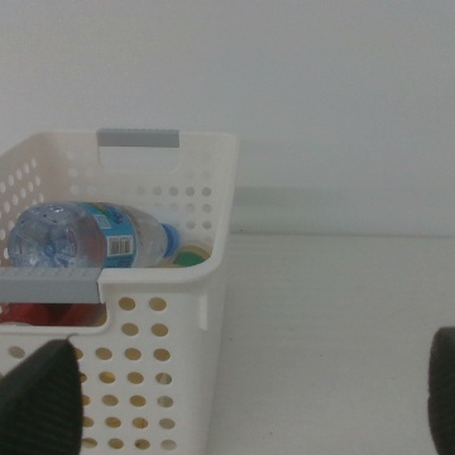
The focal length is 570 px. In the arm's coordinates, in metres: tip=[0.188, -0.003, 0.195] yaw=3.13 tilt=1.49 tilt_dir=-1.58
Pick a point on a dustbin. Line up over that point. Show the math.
Dustbin: pixel (156, 319)
Spot straight below the gripper: below the image
Error right in the image ≈ -0.039 m
Error up in the image ≈ 0.128 m
Image right, in the arm's axes = (cos(yaw), sin(yaw)) = (cos(3.13), sin(3.13)) = (-1.000, 0.012)
Image up, in the arm's axes = (-sin(yaw), cos(yaw)) = (-0.012, -1.000)
Move = error right * image right + error up * image up = -0.039 * (-1.000, 0.012) + 0.128 * (-0.012, -1.000) = (0.037, -0.128) m
Goal = tip + move = (0.188, -0.003) + (0.037, -0.128) = (0.225, -0.131) m
Distance to move = sqrt(0.037^2 + (-0.128)^2) = 0.133 m
Lined up before moving (within 0.02 m)? 0.133 >= 0.02, so no
